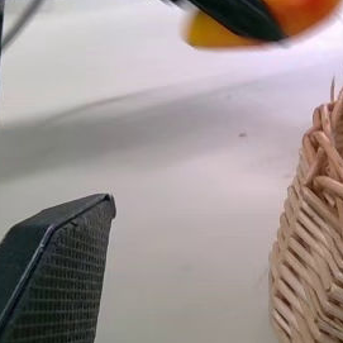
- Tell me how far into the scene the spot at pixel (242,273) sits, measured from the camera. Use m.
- 0.277 meters
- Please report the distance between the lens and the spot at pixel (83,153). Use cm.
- 39.2 centimeters
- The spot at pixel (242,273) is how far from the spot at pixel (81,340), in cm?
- 20.5 centimeters
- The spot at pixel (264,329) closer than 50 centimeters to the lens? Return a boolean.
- true
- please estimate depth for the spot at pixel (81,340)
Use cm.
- 8.1 centimeters
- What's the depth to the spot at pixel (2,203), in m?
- 0.352 meters
